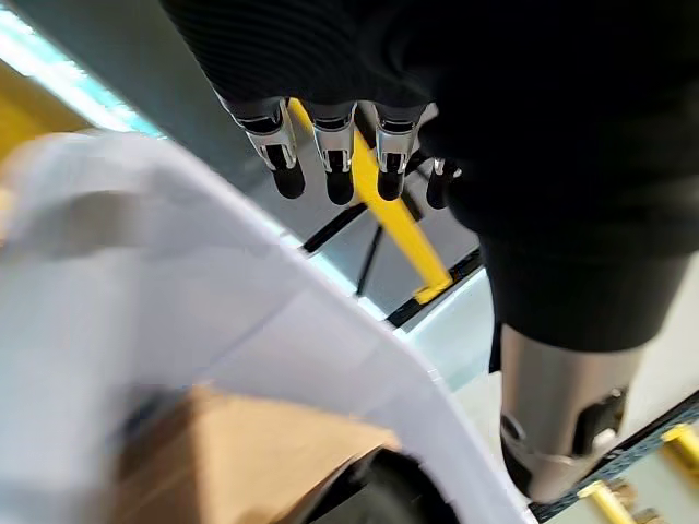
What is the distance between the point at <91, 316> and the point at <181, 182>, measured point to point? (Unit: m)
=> 0.068 m
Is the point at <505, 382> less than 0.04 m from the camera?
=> no
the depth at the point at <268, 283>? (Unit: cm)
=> 21.3 cm
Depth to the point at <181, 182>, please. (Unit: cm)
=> 15.8 cm
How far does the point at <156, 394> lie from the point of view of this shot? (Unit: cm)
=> 20.1 cm
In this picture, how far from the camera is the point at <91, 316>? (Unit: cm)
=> 13.0 cm
